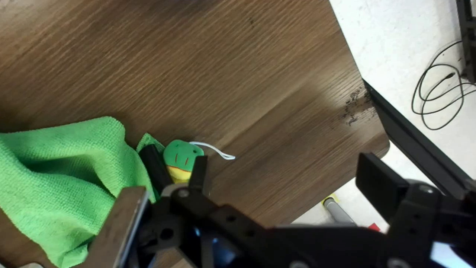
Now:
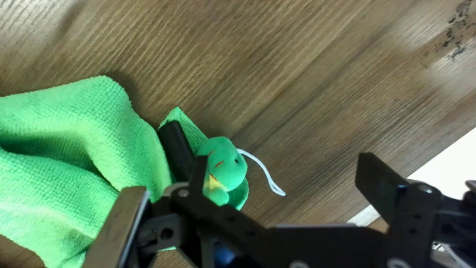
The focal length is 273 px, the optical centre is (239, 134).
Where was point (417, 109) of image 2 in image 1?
[329, 154]
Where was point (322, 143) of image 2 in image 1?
[264, 174]
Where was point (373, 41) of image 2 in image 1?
[300, 109]
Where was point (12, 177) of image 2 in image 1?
[40, 190]
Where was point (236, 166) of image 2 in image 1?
hidden
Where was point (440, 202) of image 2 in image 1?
on the gripper
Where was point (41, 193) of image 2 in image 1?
[59, 201]
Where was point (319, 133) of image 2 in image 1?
[262, 166]
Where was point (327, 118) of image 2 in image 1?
[268, 157]
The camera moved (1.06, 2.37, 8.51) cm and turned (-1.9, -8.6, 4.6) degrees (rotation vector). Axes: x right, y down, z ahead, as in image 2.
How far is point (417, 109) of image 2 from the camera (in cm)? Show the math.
In image 1: (329, 154)
Lens distortion: small
Without the rotation = (329, 154) rotated by (1.9, 8.6, -4.6) degrees = (378, 136)
Disparity in x = 378 - 417 = -39 px
Pixels from centre = 378 - 239 = 139 px
Depth = (focal length * move right - pixels from centre * move ahead) / disparity = (273 * 1.06 - 139 * 8.51) / (-39) = (289.38 - 1182.89) / (-39) = -893.51 / (-39) = 22.9 cm
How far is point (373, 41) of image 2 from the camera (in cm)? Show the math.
In image 1: (300, 109)
Lens distortion: small
Without the rotation = (300, 109) rotated by (1.9, 8.6, -4.6) degrees = (342, 92)
Disparity in y = 92 - 41 = 51 px
Pixels from centre = 92 - 134 = -42 px
Depth = (focal length * move down - pixels from centre * move ahead) / disparity = (273 * 2.37 - (-42) * 8.51) / 51 = (647.01 - (-357.42)) / 51 = 1004.43 / 51 = 19.7 cm
